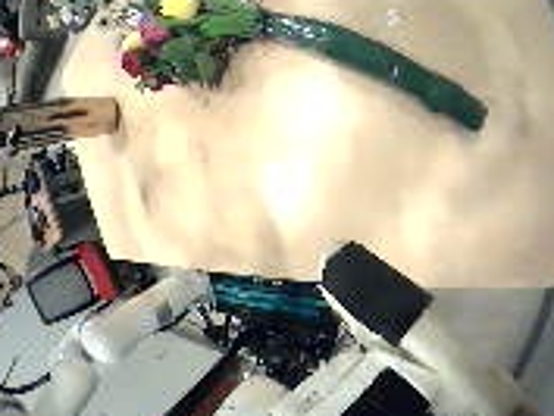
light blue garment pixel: No light blue garment in view.
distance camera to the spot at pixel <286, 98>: 34 centimeters.
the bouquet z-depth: 26 centimeters.
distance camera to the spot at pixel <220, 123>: 39 centimeters.
